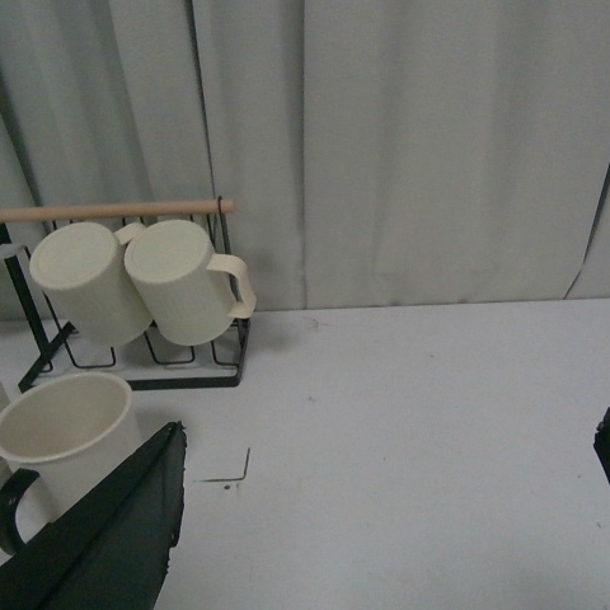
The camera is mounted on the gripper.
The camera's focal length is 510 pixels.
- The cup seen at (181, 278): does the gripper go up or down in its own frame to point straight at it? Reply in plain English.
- Move the gripper down.
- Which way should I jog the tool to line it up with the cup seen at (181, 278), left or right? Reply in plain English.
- Left, as far as I can tell.
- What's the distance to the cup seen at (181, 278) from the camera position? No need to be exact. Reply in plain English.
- It's roughly 42 centimetres from the lens.
